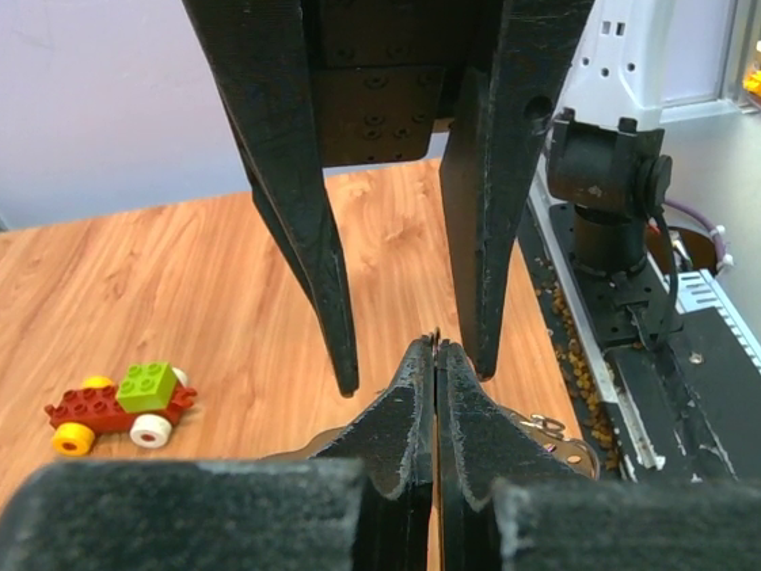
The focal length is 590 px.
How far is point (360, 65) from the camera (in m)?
0.142
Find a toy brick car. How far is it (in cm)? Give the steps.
Pixel: (139, 407)
Edges: (49, 419), (193, 400)
Apparent span = √((193 − 49)² + (419 − 400)²) = 145 px
Actual span ≈ 11.2 cm
Depth = focal length × actual span / apparent span = 590 × 11.2 / 145 = 45.6 cm
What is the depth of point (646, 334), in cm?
44.5
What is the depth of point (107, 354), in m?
0.542
